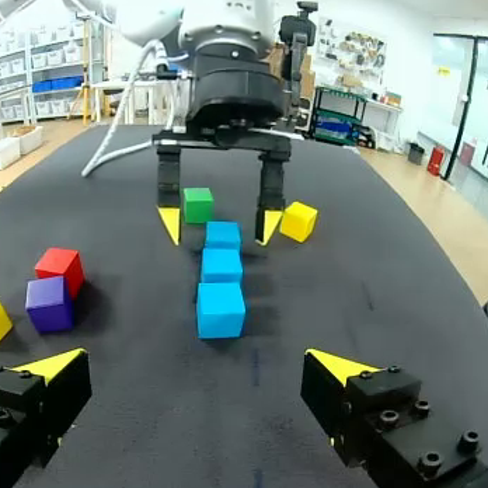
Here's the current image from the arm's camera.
**How wide must the gripper open to fit around the small solid blue cube at (220,302)?
(1) 10 mm
(2) 32 mm
(3) 6 mm
(4) 18 mm**
(2)

